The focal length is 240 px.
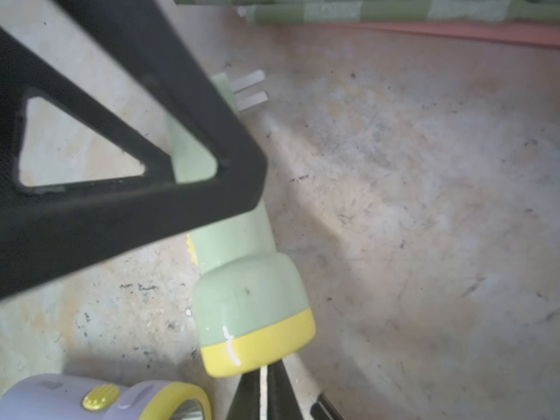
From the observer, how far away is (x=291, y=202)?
0.120 m

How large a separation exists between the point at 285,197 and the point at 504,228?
88 mm

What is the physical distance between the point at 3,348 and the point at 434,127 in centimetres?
31.7

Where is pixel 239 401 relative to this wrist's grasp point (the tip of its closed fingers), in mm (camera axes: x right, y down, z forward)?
(-6, -3, -26)

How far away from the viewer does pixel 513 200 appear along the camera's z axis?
0.097 m

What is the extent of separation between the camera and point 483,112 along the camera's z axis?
0.342 ft

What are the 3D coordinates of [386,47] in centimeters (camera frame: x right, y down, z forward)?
(4.9, -7.1, 11.8)

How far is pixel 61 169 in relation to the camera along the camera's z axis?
0.558 feet

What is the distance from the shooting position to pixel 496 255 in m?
0.096

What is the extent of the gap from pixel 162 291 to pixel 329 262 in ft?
0.322

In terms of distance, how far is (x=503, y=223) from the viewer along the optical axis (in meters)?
0.097

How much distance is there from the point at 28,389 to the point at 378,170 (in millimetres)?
218

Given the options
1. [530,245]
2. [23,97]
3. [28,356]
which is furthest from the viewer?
[28,356]

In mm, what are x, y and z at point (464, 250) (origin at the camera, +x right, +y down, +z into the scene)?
(73, 16, 99)

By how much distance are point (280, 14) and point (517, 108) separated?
10.7cm

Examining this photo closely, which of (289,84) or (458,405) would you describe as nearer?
(458,405)

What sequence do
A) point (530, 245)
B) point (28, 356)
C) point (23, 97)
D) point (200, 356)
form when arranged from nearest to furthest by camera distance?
point (23, 97)
point (530, 245)
point (200, 356)
point (28, 356)

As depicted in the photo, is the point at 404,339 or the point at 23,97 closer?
the point at 23,97

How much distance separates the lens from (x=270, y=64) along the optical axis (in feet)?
0.441

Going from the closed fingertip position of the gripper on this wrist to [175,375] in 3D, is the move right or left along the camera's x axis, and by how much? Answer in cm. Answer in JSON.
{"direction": "left", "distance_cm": 5.3}

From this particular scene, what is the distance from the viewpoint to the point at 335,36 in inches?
4.97

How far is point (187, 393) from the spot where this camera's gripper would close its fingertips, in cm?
4.7

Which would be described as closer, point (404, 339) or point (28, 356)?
point (404, 339)

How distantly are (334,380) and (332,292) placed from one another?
36 mm

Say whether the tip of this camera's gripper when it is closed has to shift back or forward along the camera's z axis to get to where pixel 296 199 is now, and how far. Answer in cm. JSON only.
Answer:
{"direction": "forward", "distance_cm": 2.8}

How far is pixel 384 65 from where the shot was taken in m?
0.118

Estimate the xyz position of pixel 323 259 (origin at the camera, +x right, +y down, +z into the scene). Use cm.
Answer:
(2.0, 2.2, 11.2)
